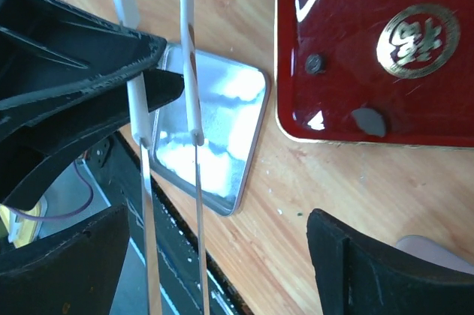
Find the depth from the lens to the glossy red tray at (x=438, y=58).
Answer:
~246 millimeters
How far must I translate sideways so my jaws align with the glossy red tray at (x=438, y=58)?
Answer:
Right: 166 millimeters
